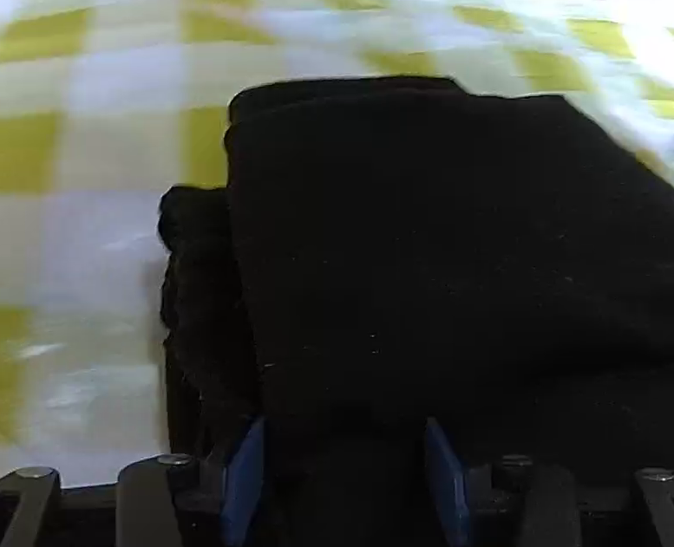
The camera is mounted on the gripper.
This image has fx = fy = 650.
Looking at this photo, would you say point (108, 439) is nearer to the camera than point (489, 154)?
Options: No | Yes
Yes
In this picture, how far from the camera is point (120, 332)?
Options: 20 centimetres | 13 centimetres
20 centimetres
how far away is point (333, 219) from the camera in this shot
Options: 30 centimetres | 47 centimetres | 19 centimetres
19 centimetres
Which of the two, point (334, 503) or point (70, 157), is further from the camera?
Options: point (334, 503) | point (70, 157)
point (70, 157)
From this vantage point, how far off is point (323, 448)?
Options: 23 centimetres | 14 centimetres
14 centimetres
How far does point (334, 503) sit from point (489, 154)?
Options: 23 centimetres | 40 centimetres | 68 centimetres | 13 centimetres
13 centimetres
